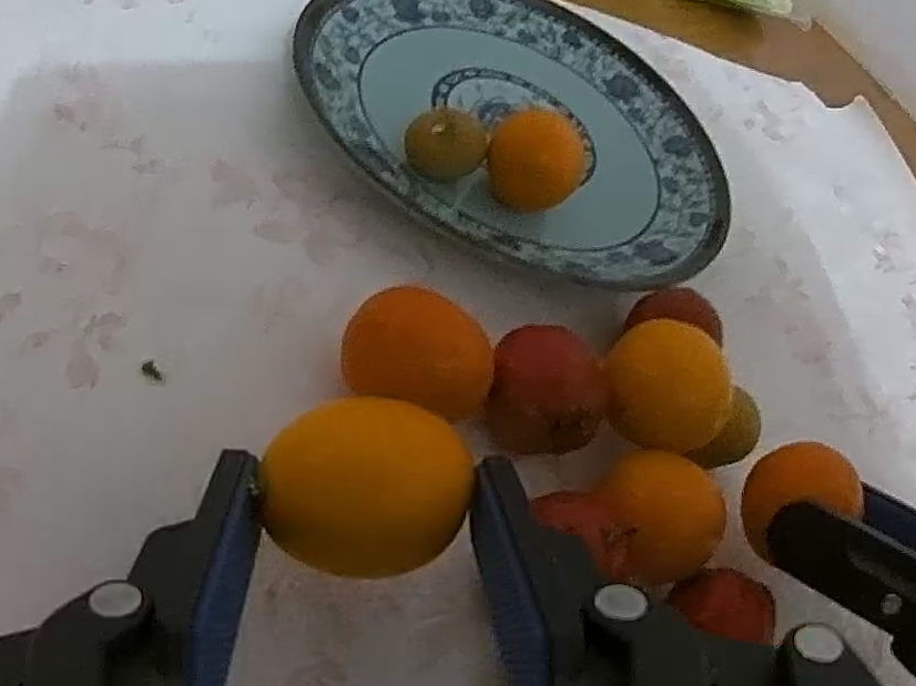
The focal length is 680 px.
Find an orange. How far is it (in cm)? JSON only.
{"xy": [409, 343], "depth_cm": 14.5}
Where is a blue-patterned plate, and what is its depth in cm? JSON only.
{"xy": [390, 48], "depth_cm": 25.3}
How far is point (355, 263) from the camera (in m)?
0.19
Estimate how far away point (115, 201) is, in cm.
18.2
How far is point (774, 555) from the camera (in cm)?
13.4
